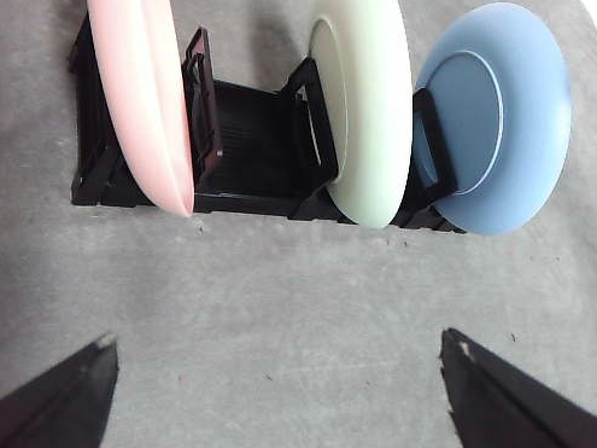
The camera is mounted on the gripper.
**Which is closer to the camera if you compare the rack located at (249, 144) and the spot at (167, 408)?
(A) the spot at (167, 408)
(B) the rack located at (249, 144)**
(A) the spot at (167, 408)

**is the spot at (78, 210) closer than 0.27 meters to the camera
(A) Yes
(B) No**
(B) No

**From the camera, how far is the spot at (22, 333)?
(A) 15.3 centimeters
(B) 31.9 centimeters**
(B) 31.9 centimeters

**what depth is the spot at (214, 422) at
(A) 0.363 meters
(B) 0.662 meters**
(A) 0.363 meters

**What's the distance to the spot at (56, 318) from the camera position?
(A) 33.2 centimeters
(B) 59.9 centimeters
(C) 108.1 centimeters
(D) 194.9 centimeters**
(A) 33.2 centimeters

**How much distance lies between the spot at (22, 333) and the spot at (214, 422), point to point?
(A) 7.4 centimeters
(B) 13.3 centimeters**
(B) 13.3 centimeters

